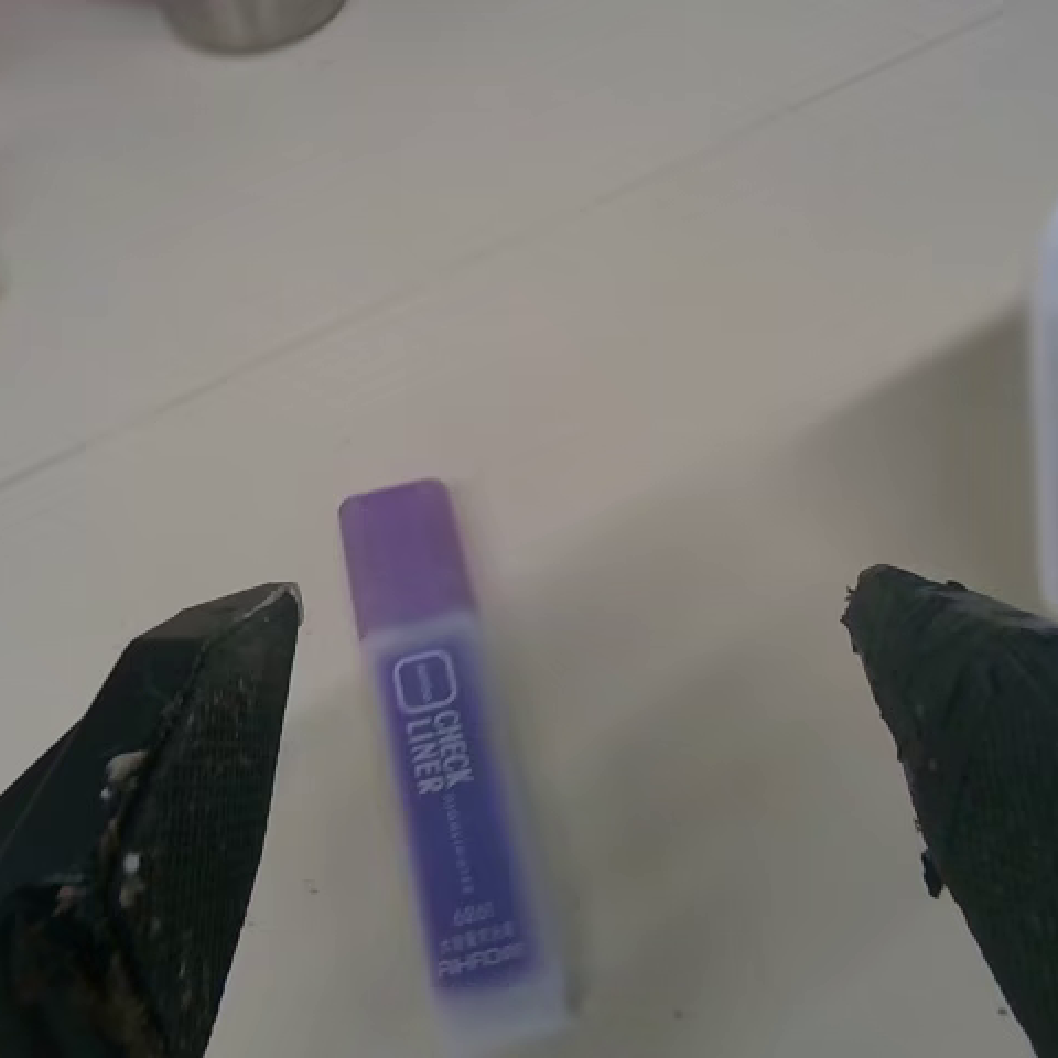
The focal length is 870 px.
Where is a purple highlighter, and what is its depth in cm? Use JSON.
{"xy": [446, 772], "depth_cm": 17.3}
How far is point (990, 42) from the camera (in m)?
0.283
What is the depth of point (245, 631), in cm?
8.6
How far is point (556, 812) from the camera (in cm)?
17.6
